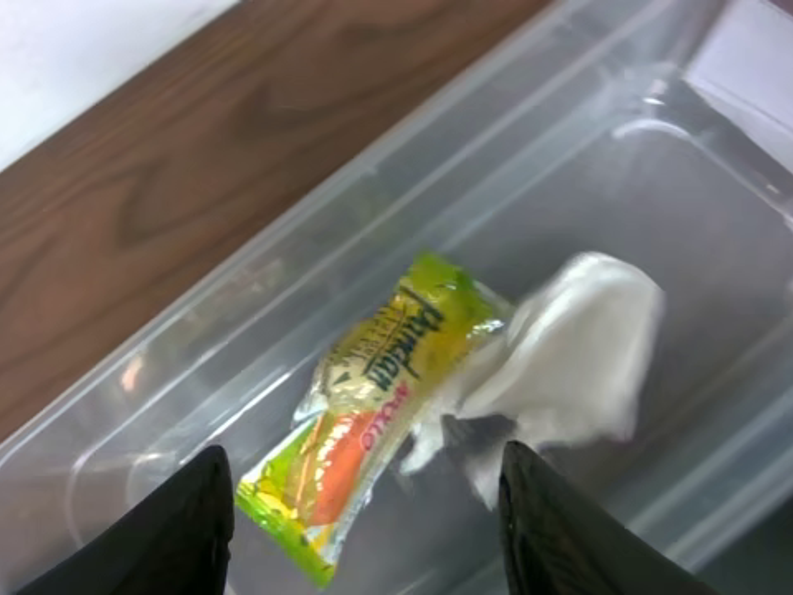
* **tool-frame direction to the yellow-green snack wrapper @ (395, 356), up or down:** Down
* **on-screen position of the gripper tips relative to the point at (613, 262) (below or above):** Below
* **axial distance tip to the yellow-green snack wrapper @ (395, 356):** 11.1 cm
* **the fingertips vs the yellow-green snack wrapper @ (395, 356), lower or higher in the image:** Lower
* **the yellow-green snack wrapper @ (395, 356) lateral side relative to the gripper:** Right
